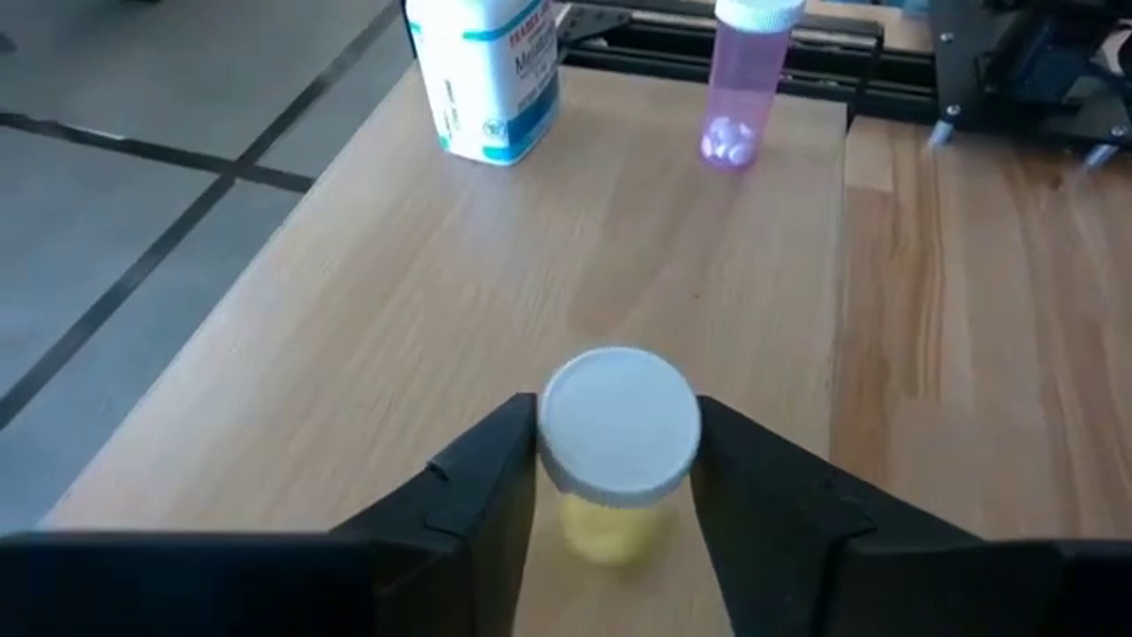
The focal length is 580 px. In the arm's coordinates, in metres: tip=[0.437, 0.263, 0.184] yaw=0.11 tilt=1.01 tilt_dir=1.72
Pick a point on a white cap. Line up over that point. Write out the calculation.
White cap: pixel (616, 434)
Spot straight below the gripper: (623, 423)
Offset right in the picture ≈ -0.002 m
Offset up in the picture ≈ -0.010 m
Picture right, in the arm's axes = (cos(yaw), sin(yaw)) = (cos(0.11), sin(0.11)) = (0.994, 0.110)
Picture up, in the arm's axes = (-sin(yaw), cos(yaw)) = (-0.110, 0.994)
Move = offset right × picture right + offset up × picture up = -0.002 × (0.994, 0.110) + (-0.010) × (-0.110, 0.994) = (-0.001, -0.010) m
Goal = tip + move = (0.437, 0.263) + (-0.001, -0.010) = (0.436, 0.253) m
Distance to move = √((-0.001)² + (-0.010)²) = 0.010 m
Already lined up (within 0.02 m)? 0.010 < 0.02, so yes
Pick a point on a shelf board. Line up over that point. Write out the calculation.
Shelf board: pixel (354, 354)
Spot straight below the gripper: (623, 423)
Offset right in the picture ≈ -0.080 m
Offset up in the picture ≈ 0.048 m
Picture right, in the arm's axes = (cos(yaw), sin(yaw)) = (cos(0.11), sin(0.11)) = (0.994, 0.110)
Picture up, in the arm's axes = (-sin(yaw), cos(yaw)) = (-0.110, 0.994)
Move = offset right × picture right + offset up × picture up = -0.080 × (0.994, 0.110) + 0.048 × (-0.110, 0.994) = (-0.085, 0.039) m
Goal = tip + move = (0.437, 0.263) + (-0.085, 0.039) = (0.352, 0.302) m
Distance to move = √((-0.085)² + 0.039²) = 0.094 m
Already lined up (within 0.02 m)? 0.094 ≥ 0.02, so no
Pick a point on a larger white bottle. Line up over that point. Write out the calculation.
Larger white bottle: pixel (481, 78)
Spot straight below the gripper: (623, 423)
Offset right in the picture ≈ -0.041 m
Offset up in the picture ≈ 0.133 m
Picture right, in the arm's axes = (cos(yaw), sin(yaw)) = (cos(0.11), sin(0.11)) = (0.994, 0.110)
Picture up, in the arm's axes = (-sin(yaw), cos(yaw)) = (-0.110, 0.994)
Move = offset right × picture right + offset up × picture up = -0.041 × (0.994, 0.110) + 0.133 × (-0.110, 0.994) = (-0.055, 0.128) m
Goal = tip + move = (0.437, 0.263) + (-0.055, 0.128) = (0.382, 0.391) m
Distance to move = √((-0.055)² + 0.128²) = 0.139 m
Already lined up (within 0.02 m)? 0.139 ≥ 0.02, so no
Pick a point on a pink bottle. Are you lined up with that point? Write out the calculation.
Pink bottle: pixel (745, 89)
Spot straight below the gripper: (623, 423)
Offset right in the picture ≈ 0.050 m
Offset up in the picture ≈ 0.134 m
Picture right, in the arm's axes = (cos(yaw), sin(yaw)) = (cos(0.11), sin(0.11)) = (0.994, 0.110)
Picture up, in the arm's axes = (-sin(yaw), cos(yaw)) = (-0.110, 0.994)
Move = offset right × picture right + offset up × picture up = 0.050 × (0.994, 0.110) + 0.134 × (-0.110, 0.994) = (0.035, 0.139) m
Goal = tip + move = (0.437, 0.263) + (0.035, 0.139) = (0.472, 0.402) m
Distance to move = √(0.035² + 0.139²) = 0.143 m
Lined up (within 0.02 m)? 0.143 ≥ 0.02, so no
